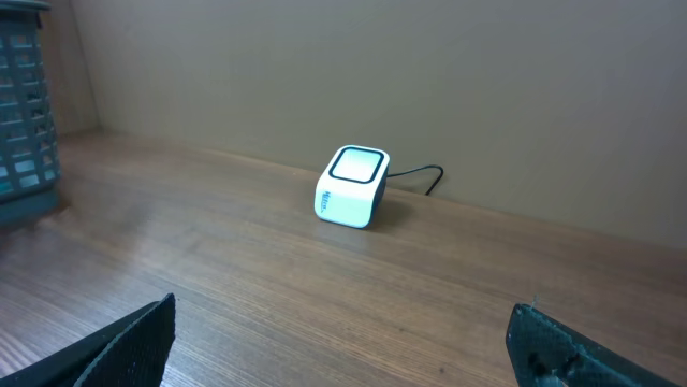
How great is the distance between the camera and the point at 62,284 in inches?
14.73

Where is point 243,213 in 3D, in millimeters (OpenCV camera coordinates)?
(-151, 33, 541)

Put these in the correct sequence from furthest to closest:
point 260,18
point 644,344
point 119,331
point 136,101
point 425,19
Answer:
point 136,101, point 260,18, point 425,19, point 644,344, point 119,331

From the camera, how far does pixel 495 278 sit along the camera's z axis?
42.2cm

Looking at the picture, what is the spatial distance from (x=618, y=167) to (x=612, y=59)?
152 mm

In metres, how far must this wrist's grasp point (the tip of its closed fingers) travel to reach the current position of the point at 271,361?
0.24

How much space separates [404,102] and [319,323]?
397mm

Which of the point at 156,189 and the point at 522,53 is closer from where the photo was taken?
the point at 522,53

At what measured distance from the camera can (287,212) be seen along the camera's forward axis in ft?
1.81

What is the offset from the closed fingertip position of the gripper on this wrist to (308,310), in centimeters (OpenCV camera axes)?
(-3.2, 8.6, 26.4)

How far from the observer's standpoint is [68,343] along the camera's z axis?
12.04 inches

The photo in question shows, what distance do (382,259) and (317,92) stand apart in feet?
1.16

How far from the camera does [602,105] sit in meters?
0.48

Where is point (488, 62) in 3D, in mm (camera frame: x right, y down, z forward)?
(223, -194, 518)

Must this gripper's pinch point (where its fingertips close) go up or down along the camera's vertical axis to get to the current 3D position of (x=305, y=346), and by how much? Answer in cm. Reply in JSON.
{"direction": "down", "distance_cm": 10.6}

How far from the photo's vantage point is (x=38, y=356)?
0.961 ft

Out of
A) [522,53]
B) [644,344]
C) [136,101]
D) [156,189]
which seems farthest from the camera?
[136,101]

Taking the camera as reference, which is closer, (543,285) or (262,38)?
(543,285)

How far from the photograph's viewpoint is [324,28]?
23.66 inches

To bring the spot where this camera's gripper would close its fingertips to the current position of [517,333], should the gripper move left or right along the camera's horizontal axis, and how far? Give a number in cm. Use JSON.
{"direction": "right", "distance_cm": 4.6}

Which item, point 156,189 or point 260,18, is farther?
point 260,18

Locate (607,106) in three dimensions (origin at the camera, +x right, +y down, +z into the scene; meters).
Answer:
(0.371, -0.119, 0.479)

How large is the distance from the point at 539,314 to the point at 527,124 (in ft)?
1.71

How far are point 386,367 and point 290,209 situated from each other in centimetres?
31.1

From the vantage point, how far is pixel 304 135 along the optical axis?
0.70 metres

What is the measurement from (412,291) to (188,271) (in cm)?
26.1

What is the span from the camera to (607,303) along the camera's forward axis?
15.33 inches
